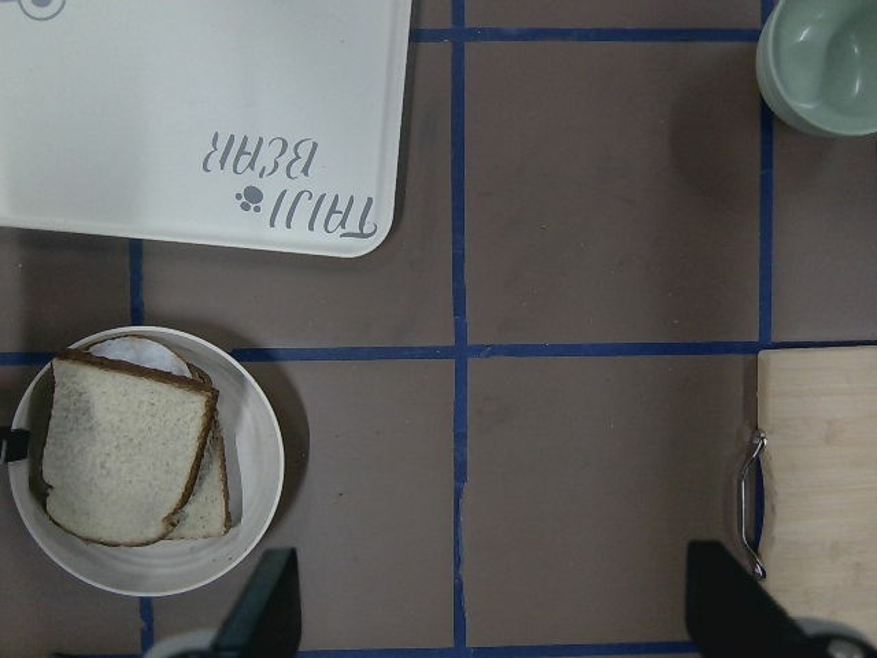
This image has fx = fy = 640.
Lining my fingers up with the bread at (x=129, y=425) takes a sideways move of 23.4 cm left.
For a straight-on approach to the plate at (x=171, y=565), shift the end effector 21.6 cm left and 15.5 cm down.
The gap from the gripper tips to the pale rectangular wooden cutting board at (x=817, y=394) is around 42.1 cm.
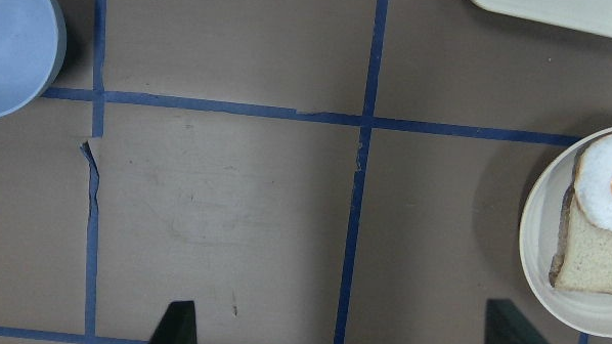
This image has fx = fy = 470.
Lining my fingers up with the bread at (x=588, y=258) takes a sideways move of 24.8 cm right.
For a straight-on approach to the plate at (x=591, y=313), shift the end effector 26.0 cm right and 13.6 cm down.
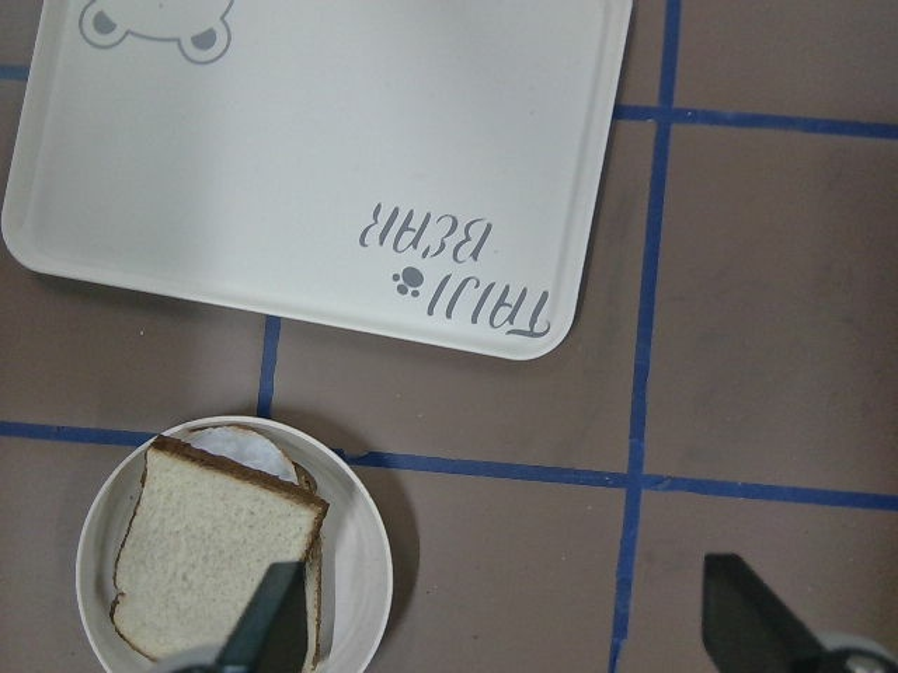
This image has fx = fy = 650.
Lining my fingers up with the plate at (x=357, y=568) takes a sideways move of 7.3 cm left.
